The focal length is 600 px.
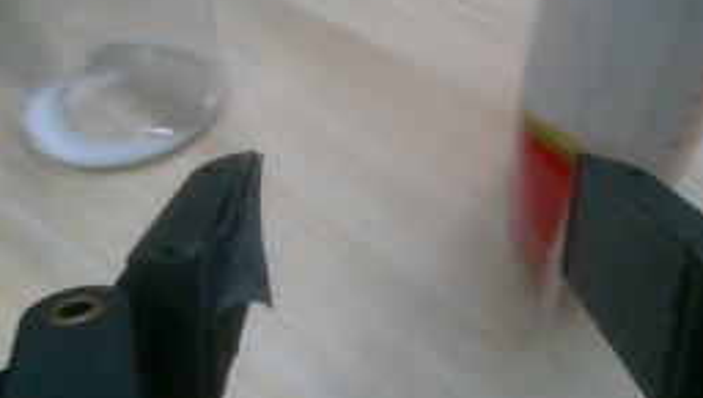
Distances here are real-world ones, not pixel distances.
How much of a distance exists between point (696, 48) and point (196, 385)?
9.8 centimetres

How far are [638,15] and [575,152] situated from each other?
0.114 ft

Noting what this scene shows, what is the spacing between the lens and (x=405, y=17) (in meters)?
0.27

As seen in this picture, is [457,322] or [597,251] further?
[457,322]

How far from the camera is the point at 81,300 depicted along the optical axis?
68 mm

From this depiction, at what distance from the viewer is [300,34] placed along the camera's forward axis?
10.35 inches

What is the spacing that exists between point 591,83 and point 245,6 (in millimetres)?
201

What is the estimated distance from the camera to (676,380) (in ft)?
0.24

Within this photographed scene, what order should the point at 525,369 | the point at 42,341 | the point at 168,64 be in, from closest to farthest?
1. the point at 42,341
2. the point at 525,369
3. the point at 168,64

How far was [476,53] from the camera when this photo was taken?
248 millimetres

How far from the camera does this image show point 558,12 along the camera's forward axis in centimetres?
11.6

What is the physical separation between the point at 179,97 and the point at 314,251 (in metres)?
0.07

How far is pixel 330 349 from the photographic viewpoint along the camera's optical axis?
0.17 m

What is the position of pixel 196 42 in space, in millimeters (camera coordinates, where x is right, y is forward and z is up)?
(-54, 205, 55)

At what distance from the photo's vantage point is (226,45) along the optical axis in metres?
0.26

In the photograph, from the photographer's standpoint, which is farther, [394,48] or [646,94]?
[394,48]

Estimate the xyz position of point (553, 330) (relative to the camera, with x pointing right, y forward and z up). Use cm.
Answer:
(5.7, 17.2, -3.7)

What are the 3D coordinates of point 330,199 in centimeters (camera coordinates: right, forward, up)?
(-0.7, 20.4, 0.0)

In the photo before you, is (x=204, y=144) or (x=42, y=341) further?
(x=204, y=144)

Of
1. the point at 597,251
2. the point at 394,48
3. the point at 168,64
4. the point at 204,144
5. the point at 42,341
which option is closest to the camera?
the point at 42,341

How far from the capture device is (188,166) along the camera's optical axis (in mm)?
217

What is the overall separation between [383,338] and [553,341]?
0.157 ft

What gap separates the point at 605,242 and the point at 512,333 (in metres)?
0.09
